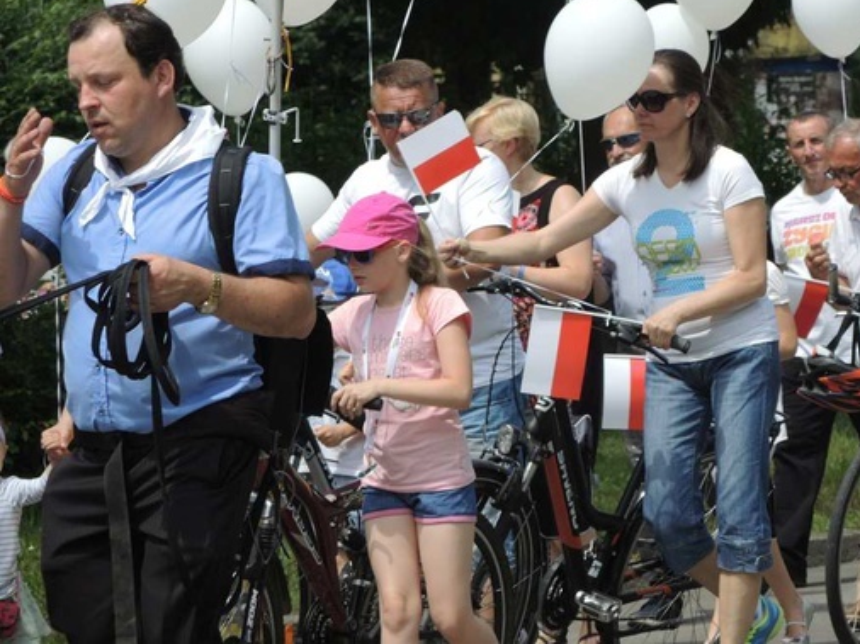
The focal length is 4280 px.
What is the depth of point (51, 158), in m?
16.273
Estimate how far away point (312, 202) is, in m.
17.437
